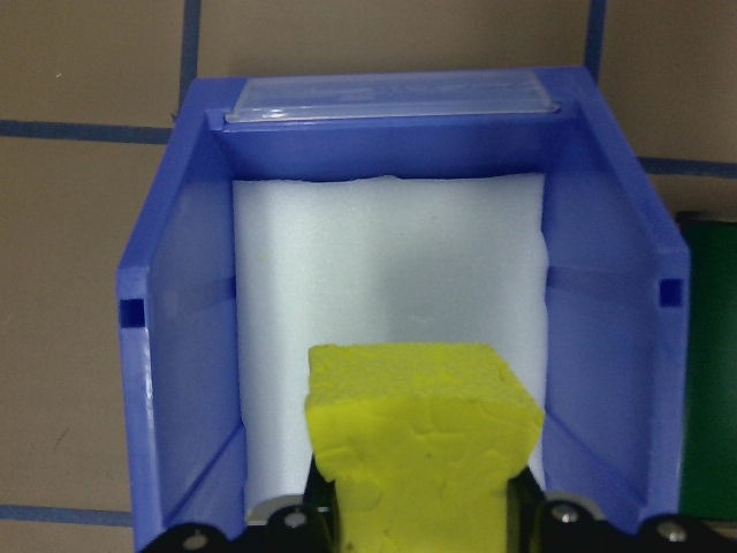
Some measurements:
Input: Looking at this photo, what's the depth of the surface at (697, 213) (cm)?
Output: roughly 27.1 centimetres
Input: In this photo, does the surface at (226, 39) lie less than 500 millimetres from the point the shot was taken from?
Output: yes
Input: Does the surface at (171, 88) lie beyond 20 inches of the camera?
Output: no
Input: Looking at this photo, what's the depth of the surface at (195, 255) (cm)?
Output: roughly 23.6 centimetres
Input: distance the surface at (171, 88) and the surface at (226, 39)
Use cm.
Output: roughly 4.3 centimetres
